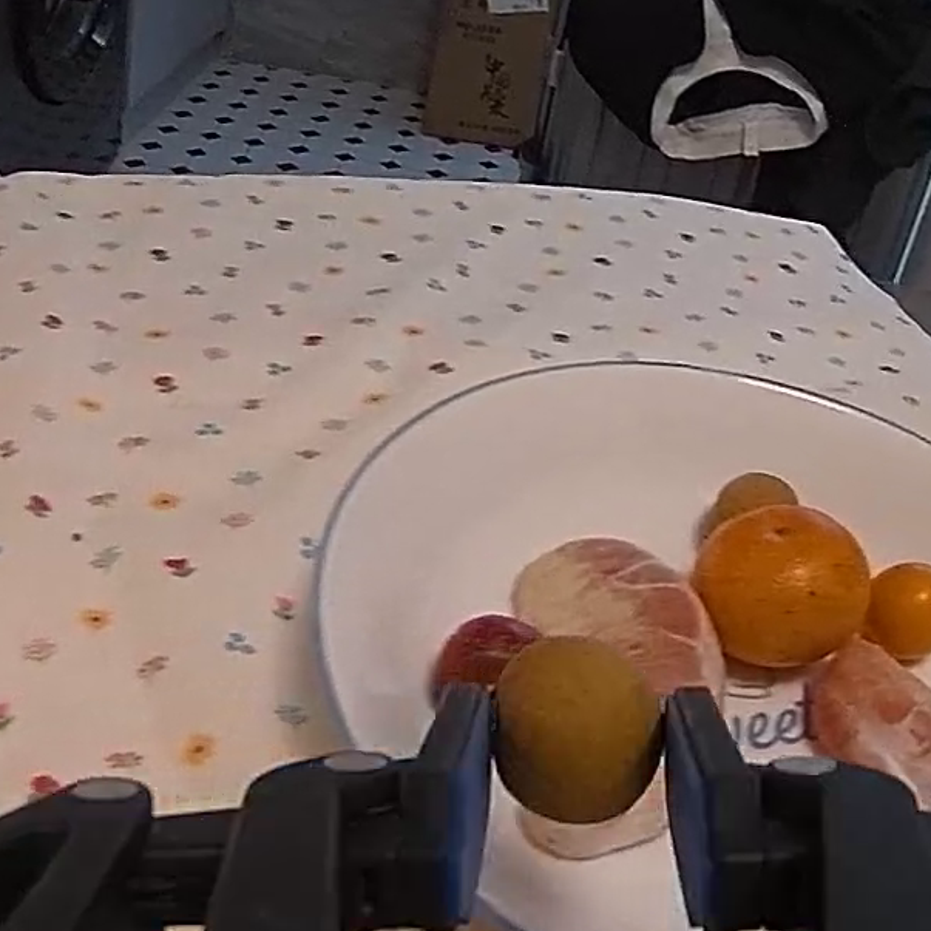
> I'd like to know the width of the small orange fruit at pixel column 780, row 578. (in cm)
Roughly 4.1 centimetres
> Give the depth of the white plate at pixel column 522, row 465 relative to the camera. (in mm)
Roughly 298 millimetres
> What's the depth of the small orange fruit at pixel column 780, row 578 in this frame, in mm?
Roughly 270 millimetres
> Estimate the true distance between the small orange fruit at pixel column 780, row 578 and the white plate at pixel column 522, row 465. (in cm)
Roughly 7.4 centimetres
